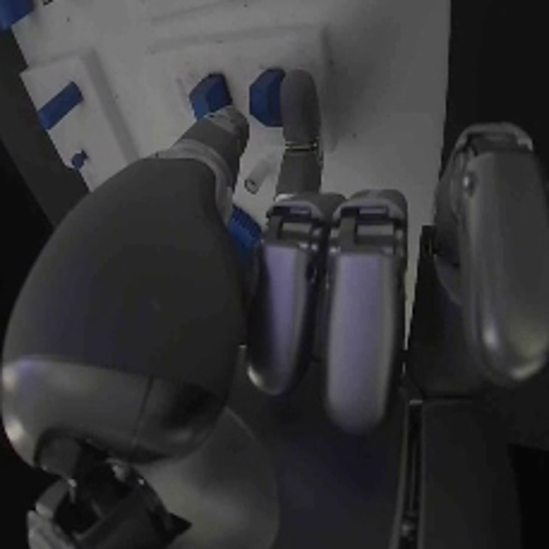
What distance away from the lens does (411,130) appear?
0.445 feet

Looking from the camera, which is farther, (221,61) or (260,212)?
(260,212)

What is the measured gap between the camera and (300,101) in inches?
4.70

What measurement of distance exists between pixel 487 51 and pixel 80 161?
1.083ft

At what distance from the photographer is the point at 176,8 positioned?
0.133 metres

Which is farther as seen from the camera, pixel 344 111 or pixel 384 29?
pixel 344 111

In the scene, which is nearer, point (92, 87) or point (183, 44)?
point (183, 44)

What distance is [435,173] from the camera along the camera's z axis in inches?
5.68

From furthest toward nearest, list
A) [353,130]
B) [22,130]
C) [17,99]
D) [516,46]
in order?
[22,130], [17,99], [353,130], [516,46]

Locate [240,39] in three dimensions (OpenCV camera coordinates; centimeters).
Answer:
(-1.4, -8.5, 13.2)

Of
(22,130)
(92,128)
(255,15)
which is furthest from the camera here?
(22,130)

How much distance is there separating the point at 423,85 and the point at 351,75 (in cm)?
3.2

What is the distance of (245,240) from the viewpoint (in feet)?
0.780

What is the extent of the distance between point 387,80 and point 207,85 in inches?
3.42

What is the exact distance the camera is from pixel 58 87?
0.741 ft

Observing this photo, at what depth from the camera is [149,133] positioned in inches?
8.99

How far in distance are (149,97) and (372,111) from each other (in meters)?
0.151

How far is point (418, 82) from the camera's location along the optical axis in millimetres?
119

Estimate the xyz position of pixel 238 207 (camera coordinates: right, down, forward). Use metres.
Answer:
(-0.026, -0.039, 0.236)

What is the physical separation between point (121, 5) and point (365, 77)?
15.1 centimetres

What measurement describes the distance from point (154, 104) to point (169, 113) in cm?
2.5

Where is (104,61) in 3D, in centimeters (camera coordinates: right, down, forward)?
(-12.6, -12.1, 19.6)

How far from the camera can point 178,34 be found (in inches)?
6.05
